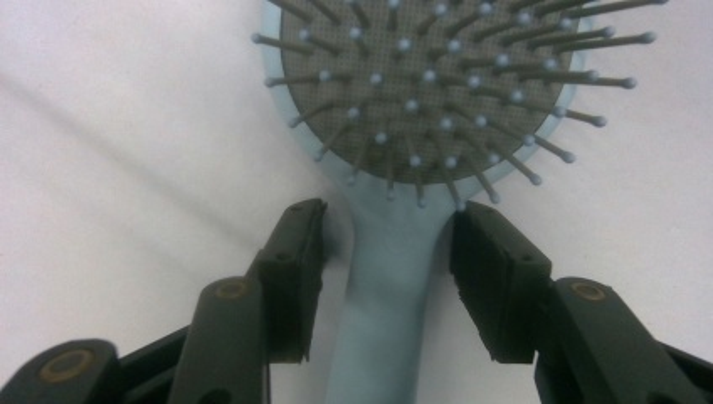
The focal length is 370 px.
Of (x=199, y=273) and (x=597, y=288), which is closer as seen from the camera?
(x=597, y=288)

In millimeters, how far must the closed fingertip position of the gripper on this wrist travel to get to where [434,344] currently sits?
45

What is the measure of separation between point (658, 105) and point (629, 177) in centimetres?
2.0

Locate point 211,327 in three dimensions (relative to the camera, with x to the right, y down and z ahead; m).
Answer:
(-0.022, 0.019, 0.056)

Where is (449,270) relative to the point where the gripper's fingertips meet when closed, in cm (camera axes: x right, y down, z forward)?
(1.7, 1.2, -1.3)

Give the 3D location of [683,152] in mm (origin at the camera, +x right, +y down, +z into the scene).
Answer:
(92, -14, 102)

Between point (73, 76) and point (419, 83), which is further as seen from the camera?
point (73, 76)

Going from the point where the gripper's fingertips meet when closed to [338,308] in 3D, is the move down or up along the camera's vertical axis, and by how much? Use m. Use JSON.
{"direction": "down", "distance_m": 0.028}

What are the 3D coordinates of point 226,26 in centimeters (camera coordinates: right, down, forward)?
(-3.4, -4.6, 9.5)

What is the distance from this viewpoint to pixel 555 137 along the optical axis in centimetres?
10.1

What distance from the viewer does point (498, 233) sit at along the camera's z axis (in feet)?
0.251

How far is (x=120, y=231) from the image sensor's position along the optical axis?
0.360ft

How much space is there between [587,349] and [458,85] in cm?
4.9

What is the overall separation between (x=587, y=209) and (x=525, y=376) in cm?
6.1

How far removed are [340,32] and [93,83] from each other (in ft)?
0.243

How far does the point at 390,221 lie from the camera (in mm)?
79

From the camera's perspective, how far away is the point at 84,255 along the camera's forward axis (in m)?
0.112

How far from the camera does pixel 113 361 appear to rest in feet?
0.175

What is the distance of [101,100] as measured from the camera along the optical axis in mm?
100

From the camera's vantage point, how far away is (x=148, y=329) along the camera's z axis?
0.119 m

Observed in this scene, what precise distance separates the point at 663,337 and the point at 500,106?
10.5cm

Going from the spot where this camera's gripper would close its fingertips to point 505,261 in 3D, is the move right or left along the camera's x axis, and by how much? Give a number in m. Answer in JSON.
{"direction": "right", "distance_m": 0.019}

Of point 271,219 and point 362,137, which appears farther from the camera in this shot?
point 271,219

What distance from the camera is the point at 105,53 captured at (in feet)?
0.317

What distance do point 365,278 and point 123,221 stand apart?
0.254 ft
